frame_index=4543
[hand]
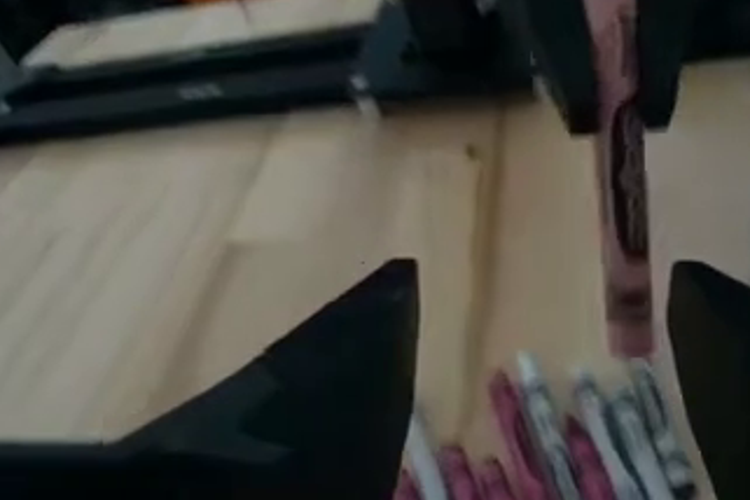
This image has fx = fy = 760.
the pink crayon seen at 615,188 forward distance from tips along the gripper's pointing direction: 1.9 centimeters
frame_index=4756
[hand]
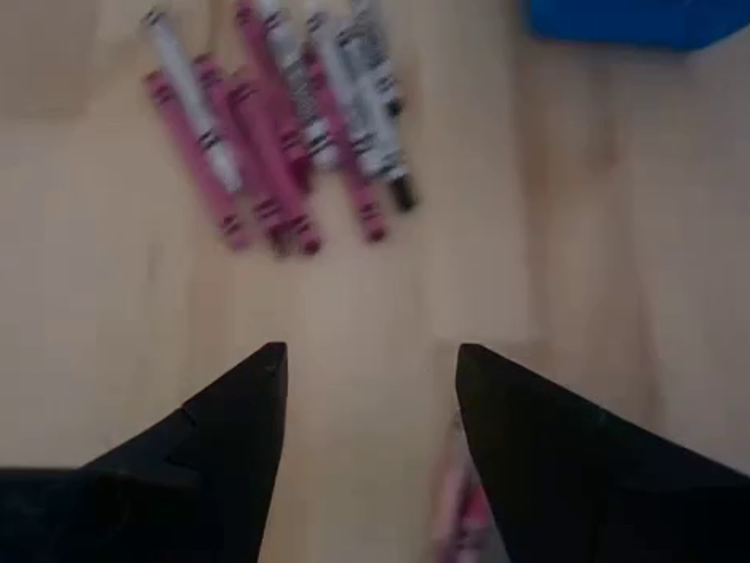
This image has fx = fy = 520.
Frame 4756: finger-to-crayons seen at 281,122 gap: 13.1 centimeters
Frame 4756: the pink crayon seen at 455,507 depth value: 17.8 centimeters
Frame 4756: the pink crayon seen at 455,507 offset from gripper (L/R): 3.3 centimeters right
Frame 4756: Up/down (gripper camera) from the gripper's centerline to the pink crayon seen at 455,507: down
